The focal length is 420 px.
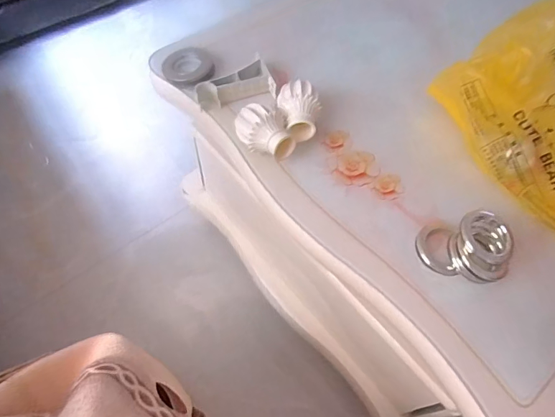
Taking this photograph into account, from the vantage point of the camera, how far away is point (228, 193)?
2.880 ft

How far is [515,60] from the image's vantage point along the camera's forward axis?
50.0cm

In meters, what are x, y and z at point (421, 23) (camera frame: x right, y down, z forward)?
(0.241, -0.309, 0.698)

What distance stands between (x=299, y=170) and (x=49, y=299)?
624mm

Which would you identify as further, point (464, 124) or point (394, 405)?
point (394, 405)

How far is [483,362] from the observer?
42.4 cm

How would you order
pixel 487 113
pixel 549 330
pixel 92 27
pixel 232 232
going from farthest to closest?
pixel 92 27 → pixel 232 232 → pixel 487 113 → pixel 549 330

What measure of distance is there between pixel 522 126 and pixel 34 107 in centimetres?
119.2

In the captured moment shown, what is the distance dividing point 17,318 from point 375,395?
27.02 inches

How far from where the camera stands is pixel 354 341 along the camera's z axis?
0.745 metres

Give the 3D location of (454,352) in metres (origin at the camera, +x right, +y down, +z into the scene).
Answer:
(0.180, 0.147, 0.426)

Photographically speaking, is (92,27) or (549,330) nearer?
(549,330)

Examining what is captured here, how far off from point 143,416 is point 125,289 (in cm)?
48.1

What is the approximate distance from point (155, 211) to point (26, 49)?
2.136 ft

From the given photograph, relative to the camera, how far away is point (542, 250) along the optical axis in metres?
0.475

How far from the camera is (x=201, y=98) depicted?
561mm

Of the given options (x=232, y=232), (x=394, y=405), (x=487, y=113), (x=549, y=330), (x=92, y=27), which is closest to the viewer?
(x=549, y=330)

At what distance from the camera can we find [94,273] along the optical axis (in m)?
0.894

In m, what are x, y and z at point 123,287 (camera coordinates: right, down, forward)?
(-0.329, 0.167, 0.880)

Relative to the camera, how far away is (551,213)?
49.6 cm

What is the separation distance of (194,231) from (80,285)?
10.28 inches

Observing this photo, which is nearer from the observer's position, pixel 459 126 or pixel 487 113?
pixel 487 113

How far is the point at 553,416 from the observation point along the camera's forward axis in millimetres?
395
